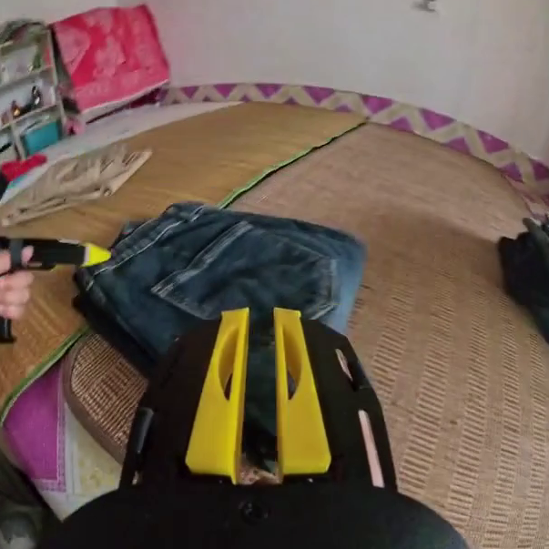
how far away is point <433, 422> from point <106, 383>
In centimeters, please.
54.3 centimeters.
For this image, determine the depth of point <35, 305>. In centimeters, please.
45.9 centimeters.
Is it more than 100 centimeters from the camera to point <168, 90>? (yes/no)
Yes.
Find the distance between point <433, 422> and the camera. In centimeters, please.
31.7 centimeters.
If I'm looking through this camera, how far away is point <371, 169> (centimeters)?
111.8 centimeters.
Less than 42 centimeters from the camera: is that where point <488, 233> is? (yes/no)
No.
